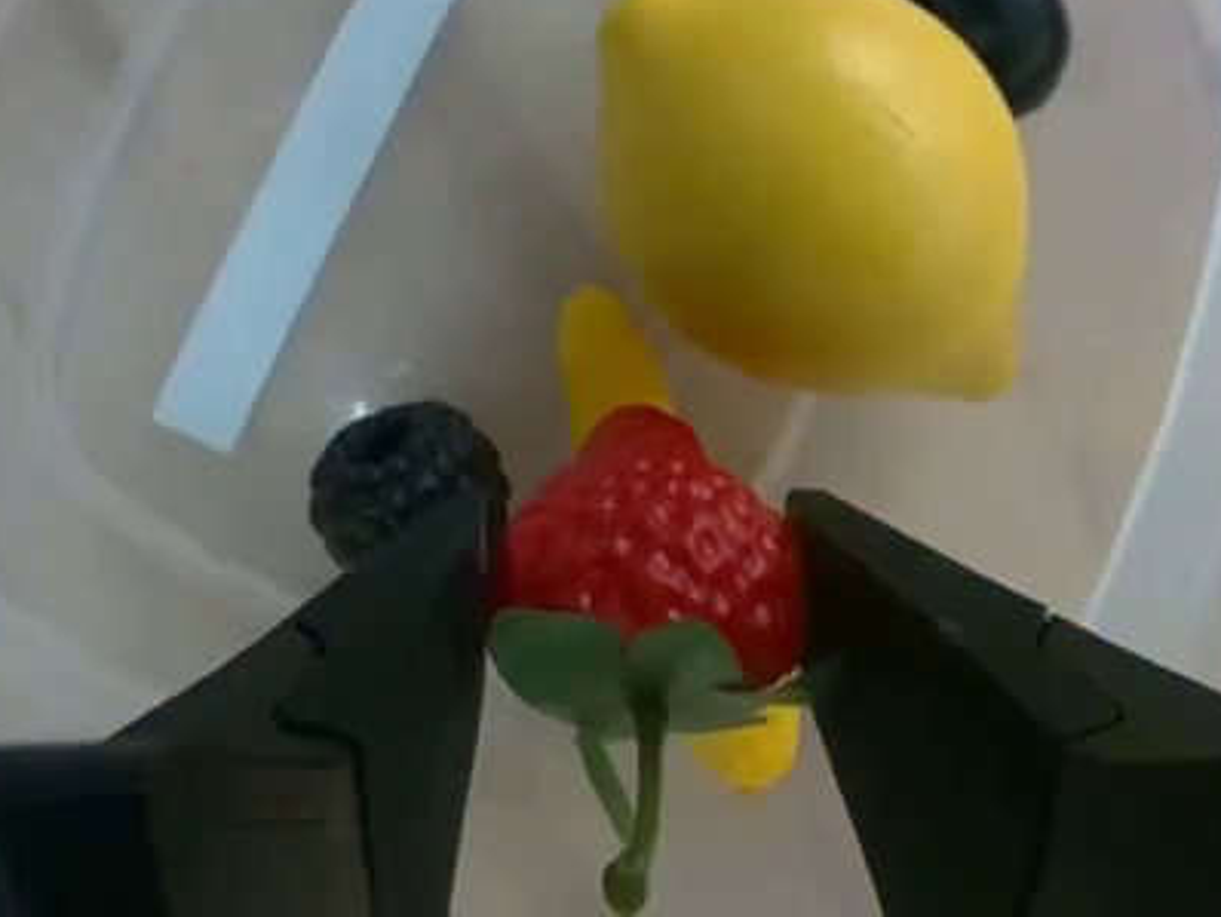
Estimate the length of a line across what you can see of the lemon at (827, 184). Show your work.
True span ≈ 4.4 cm
Edges: (602, 184), (1026, 184)
Span in the image = 1026 - 602 = 424 px
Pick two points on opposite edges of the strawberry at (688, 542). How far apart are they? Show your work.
True span ≈ 2.6 cm
Edges: (538, 496), (799, 577)
Span in the image = sqrt((799 - 538)^2 + (577 - 496)^2) = 273 px
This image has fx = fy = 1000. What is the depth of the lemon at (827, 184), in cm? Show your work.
Distance from the camera = focal length * true span / span in the image = 1000 * 4.4 / 424 = 10.4 cm
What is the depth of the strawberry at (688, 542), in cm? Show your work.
Distance from the camera = focal length * true span / span in the image = 1000 * 2.6 / 273 = 9.5 cm
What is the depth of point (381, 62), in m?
0.139
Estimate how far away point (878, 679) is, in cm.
8.3
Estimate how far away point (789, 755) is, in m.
0.124
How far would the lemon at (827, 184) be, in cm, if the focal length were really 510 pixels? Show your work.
Distance from the camera = focal length * true span / span in the image = 510 * 4.4 / 424 = 5.3 cm
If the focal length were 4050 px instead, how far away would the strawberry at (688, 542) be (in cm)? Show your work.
Distance from the camera = focal length * true span / span in the image = 4050 * 2.6 / 273 = 38.6 cm
